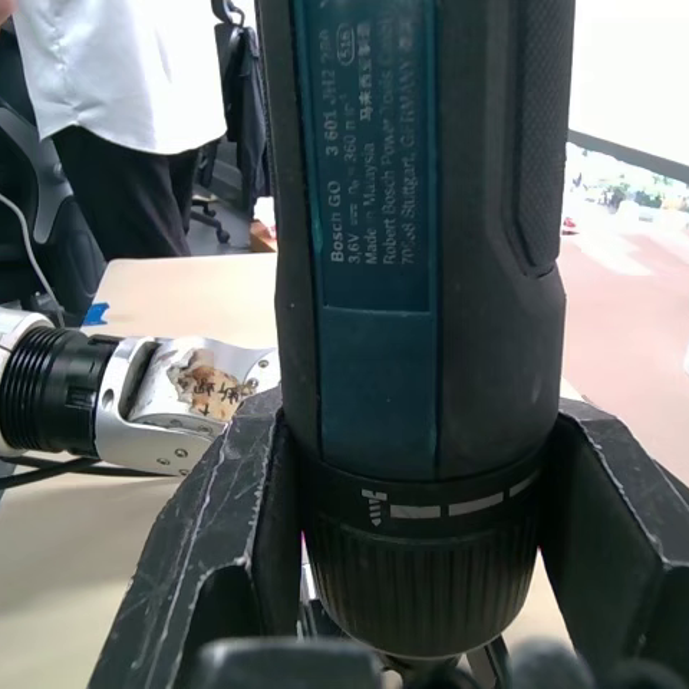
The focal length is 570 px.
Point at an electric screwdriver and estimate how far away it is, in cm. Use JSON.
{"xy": [418, 111], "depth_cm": 5.8}
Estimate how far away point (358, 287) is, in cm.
6.4
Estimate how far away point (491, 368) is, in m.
0.066
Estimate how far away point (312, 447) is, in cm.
7.3
